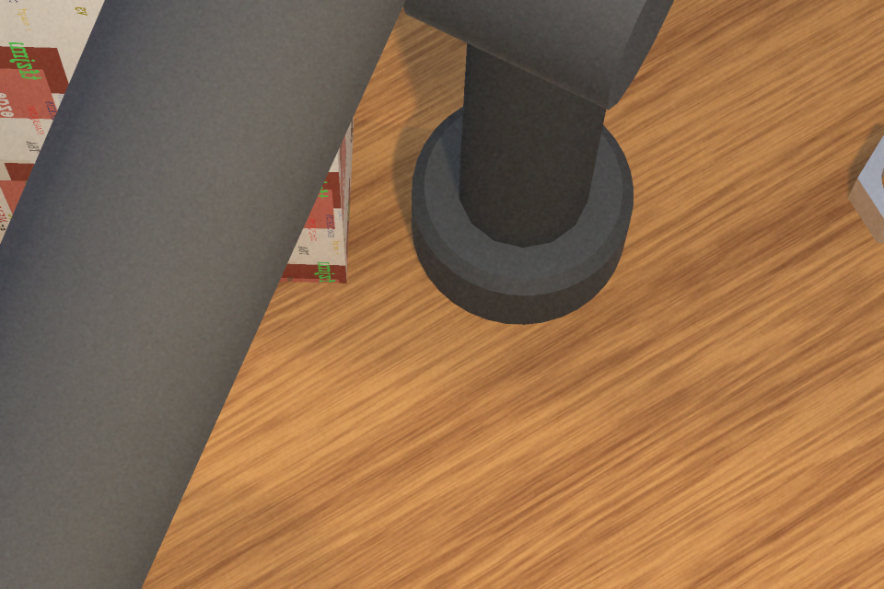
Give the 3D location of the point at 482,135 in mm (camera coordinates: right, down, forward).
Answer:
(12, -46, 619)

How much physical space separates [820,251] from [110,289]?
44.2cm

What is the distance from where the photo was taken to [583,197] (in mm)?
669

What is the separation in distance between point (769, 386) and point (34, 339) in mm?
422

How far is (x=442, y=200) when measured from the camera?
0.685 m

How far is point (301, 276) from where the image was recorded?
0.706 m

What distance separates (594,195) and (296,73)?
382 mm

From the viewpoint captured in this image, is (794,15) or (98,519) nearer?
(98,519)

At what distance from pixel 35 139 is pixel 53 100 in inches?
1.08

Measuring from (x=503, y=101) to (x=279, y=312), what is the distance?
5.94 inches

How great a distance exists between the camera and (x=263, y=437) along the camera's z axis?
69.3 cm

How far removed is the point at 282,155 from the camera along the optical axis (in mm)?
316

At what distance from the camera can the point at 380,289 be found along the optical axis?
71.2cm

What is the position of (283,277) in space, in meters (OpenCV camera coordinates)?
(-0.053, -0.006, 0.708)

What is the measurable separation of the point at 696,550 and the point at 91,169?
1.325 feet

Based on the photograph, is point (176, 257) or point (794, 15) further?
point (794, 15)

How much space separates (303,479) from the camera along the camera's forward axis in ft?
2.257

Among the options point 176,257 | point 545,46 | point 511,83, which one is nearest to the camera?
point 176,257

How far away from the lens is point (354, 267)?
0.714 metres

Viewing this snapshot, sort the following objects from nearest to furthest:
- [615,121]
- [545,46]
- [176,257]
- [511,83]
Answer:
[176,257], [545,46], [511,83], [615,121]

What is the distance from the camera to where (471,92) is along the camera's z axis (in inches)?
23.88

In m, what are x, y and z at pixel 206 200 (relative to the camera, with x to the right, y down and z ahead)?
(-0.034, -0.014, 0.312)

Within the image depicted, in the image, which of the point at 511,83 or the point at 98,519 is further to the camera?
the point at 511,83
